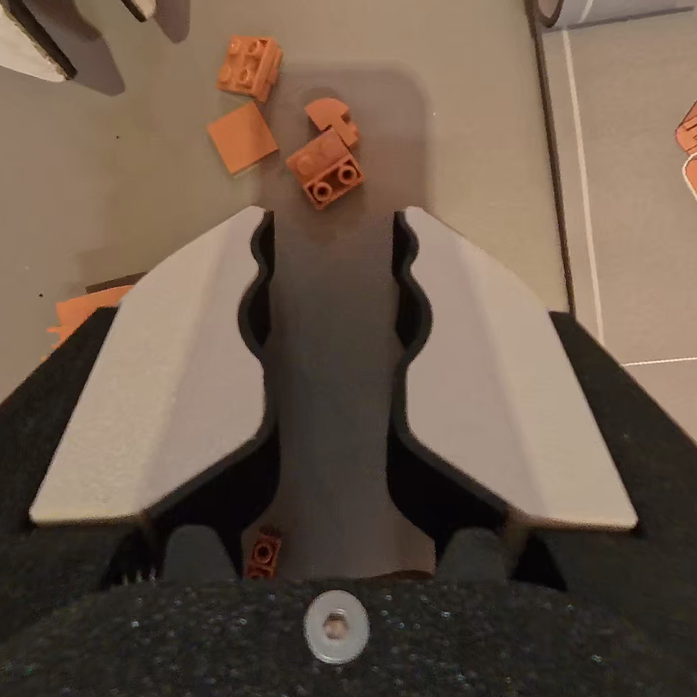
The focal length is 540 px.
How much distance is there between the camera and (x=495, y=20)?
0.450ft

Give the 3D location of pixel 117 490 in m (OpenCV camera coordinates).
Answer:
(-0.028, 0.016, 0.068)

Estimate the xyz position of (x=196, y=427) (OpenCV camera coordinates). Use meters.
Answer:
(-0.021, 0.010, 0.075)

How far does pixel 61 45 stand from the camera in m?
0.148

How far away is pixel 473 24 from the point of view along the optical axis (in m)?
0.138

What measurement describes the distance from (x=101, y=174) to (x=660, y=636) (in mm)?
162

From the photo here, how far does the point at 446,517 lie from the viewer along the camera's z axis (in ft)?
0.249

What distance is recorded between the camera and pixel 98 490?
0.068 m

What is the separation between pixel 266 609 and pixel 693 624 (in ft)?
0.139

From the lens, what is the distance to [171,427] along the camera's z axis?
75 millimetres

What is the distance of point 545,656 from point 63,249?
0.157 m

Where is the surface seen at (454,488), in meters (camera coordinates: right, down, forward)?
(0.013, 0.016, 0.071)

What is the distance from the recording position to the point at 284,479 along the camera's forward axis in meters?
0.163

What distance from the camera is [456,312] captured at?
0.094m

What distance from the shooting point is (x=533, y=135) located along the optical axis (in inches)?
5.59
